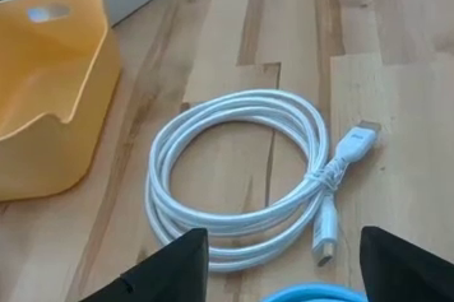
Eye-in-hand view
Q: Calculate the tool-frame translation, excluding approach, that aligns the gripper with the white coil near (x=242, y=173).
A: It's 1.3 centimetres to the left and 5.2 centimetres down in the gripper's frame.
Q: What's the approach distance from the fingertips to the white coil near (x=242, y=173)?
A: 19.2 centimetres or so.
